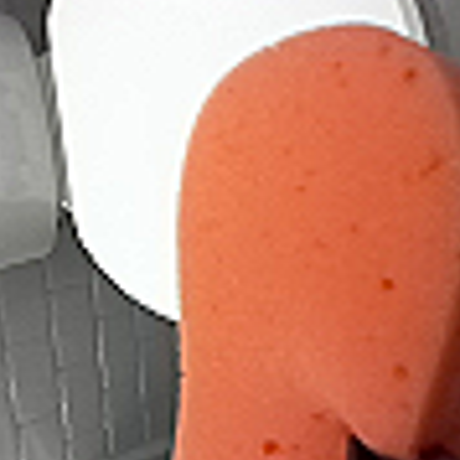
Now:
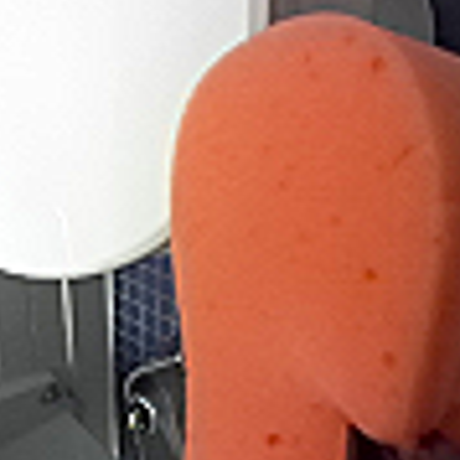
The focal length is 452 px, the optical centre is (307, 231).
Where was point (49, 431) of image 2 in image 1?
out of view
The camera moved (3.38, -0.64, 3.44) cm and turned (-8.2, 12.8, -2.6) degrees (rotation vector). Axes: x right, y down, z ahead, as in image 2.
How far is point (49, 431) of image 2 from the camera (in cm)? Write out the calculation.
Same point in image 1: out of view, so can't triangulate
Estimated depth: about 99.6 cm
